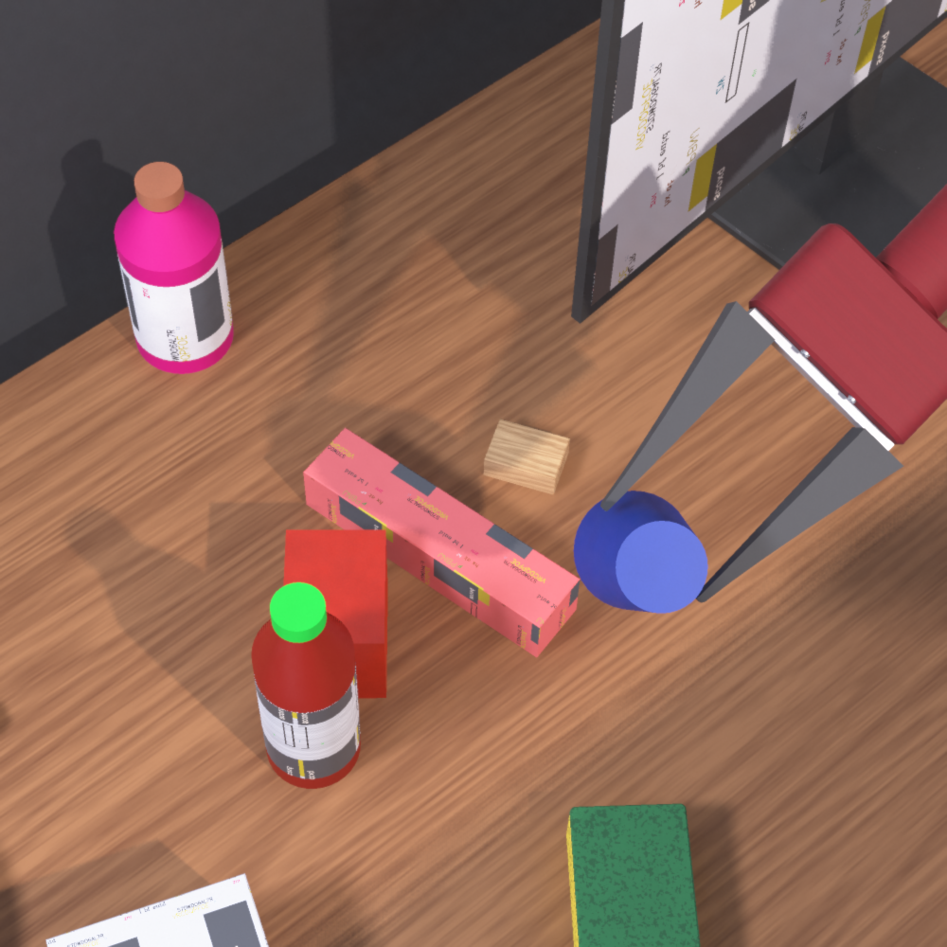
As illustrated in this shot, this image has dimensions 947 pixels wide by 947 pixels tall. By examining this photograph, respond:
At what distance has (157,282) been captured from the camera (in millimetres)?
1304

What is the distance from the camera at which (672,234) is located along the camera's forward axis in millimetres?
1317

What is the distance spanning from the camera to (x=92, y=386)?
54.44 inches

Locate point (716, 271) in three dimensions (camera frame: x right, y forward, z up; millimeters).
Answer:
(173, 1446, 144)

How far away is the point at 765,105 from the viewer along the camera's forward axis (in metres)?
1.297

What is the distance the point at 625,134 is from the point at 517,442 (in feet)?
0.828

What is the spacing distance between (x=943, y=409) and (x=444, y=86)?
0.489m

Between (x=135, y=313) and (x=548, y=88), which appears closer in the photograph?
(x=135, y=313)

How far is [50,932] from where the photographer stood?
46.36 inches

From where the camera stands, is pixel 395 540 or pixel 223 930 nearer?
pixel 223 930

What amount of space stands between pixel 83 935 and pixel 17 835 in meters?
0.131

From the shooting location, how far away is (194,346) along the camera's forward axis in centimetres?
136.6

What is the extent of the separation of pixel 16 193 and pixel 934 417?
63.7 centimetres

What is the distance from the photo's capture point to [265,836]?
1212 millimetres

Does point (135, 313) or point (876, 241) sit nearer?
point (135, 313)

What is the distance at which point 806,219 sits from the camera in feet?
4.790

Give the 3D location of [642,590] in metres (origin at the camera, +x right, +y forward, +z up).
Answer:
(0.084, 1.006, -0.058)
